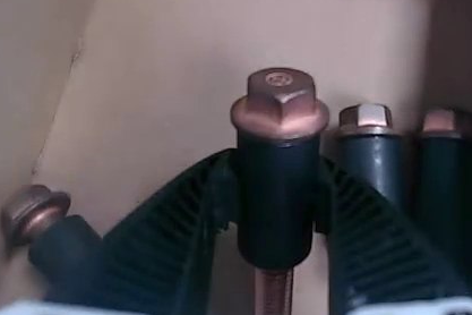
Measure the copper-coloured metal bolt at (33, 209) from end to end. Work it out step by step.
Actual span: about 2.2 cm
Edges: (3, 232), (56, 192)
Apparent span = sqrt((56 - 3)^2 + (232 - 192)^2) = 66 px
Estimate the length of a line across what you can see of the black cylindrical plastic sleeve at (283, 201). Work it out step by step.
Actual span: about 1.8 cm
Edges: (239, 200), (314, 203)
Apparent span = sqrt((314 - 239)^2 + (203 - 200)^2) = 75 px
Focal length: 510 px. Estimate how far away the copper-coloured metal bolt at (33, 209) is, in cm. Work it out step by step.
Distance = focal length * actual span / apparent span = 510 * 2.2 / 66 = 17.0 cm
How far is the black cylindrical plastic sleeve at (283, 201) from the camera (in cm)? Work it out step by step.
Distance = focal length * actual span / apparent span = 510 * 1.8 / 75 = 12.2 cm
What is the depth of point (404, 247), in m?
0.10
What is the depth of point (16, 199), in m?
0.16
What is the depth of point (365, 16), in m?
0.18
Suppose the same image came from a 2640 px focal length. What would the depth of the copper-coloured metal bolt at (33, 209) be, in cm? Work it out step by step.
Distance = focal length * actual span / apparent span = 2640 * 2.2 / 66 = 88.0 cm
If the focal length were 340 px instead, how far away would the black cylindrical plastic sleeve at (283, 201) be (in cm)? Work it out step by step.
Distance = focal length * actual span / apparent span = 340 * 1.8 / 75 = 8.2 cm
